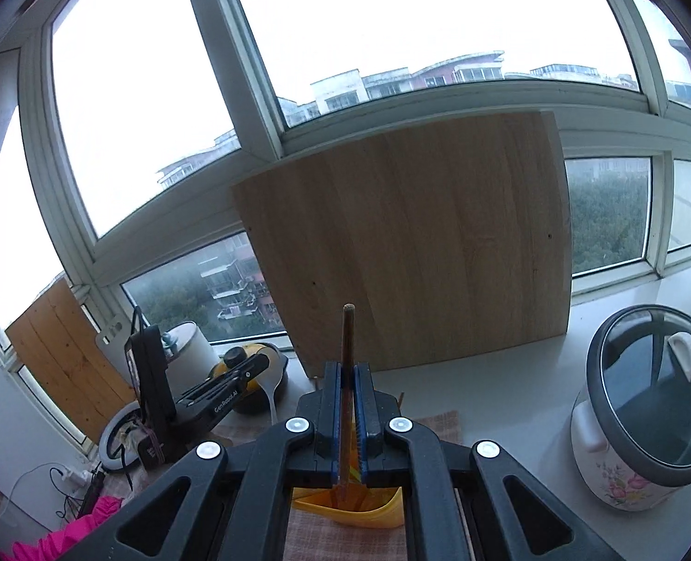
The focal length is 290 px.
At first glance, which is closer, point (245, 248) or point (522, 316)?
point (522, 316)

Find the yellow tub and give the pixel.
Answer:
(354, 512)

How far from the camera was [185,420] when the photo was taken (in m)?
0.180

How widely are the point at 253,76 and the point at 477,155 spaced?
390 mm

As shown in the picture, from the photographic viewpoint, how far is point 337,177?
410 mm

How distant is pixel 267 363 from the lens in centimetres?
30.8

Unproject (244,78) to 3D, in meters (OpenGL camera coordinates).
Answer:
(-0.167, 0.341, -0.369)

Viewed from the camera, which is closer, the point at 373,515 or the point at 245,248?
the point at 373,515

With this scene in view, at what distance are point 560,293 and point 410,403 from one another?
0.339 metres

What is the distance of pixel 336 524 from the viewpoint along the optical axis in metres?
0.286

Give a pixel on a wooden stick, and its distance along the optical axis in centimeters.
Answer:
[348, 343], 11.5 centimeters

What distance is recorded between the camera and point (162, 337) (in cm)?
57.4

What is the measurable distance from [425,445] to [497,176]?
1.359 ft

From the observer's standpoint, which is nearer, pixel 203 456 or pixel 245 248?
pixel 203 456

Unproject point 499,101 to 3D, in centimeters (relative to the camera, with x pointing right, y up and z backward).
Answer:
(26.6, 31.4, -36.9)

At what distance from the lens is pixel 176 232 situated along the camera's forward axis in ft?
1.735

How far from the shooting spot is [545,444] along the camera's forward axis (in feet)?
0.926

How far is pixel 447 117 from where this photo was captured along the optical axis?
1.148 ft

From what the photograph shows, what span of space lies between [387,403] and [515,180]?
0.412m
